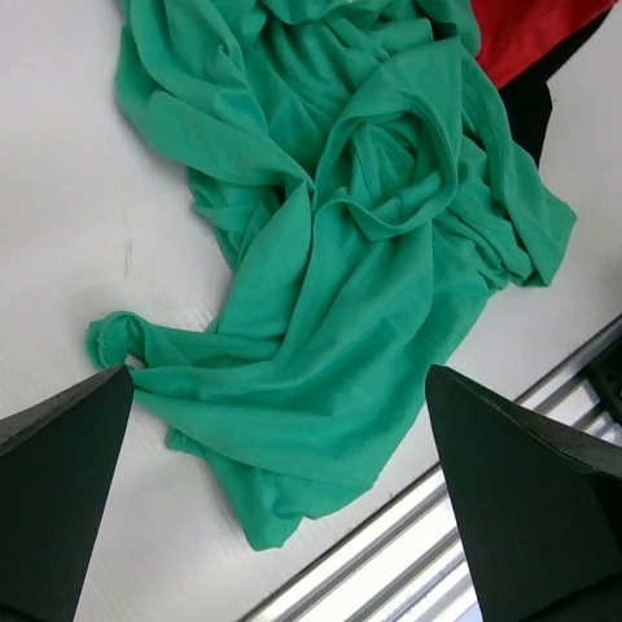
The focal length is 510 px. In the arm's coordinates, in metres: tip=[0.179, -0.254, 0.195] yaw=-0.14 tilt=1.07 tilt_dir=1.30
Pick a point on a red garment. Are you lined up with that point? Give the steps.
Red garment: pixel (520, 29)
Spot straight below the gripper: (222, 391)
Offset right in the image ≈ 0.210 m
Offset up in the image ≈ 0.264 m
Image right, in the arm's axes = (cos(yaw), sin(yaw)) = (cos(-0.14), sin(-0.14)) = (0.990, -0.140)
Image up, in the arm's axes = (-sin(yaw), cos(yaw)) = (0.140, 0.990)
Move = offset right * image right + offset up * image up = 0.210 * (0.990, -0.140) + 0.264 * (0.140, 0.990) = (0.245, 0.232) m
Target = tip + move = (0.179, -0.254) + (0.245, 0.232) = (0.424, -0.022) m
Distance to move = sqrt(0.245^2 + 0.232^2) = 0.337 m
Lined up (within 0.02 m)? 0.337 >= 0.02, so no
